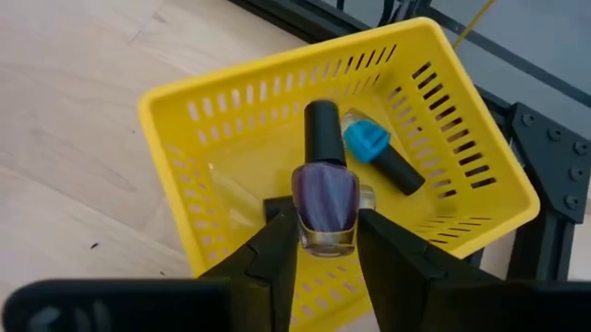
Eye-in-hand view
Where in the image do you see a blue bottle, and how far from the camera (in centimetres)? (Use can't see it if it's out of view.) (374, 151), 17.4 centimeters
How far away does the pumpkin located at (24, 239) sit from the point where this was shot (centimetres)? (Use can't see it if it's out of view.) can't see it
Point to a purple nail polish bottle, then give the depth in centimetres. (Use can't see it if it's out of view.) (325, 205), 9.4 centimeters
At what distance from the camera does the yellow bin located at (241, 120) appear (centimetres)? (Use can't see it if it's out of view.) About 15.9 centimeters
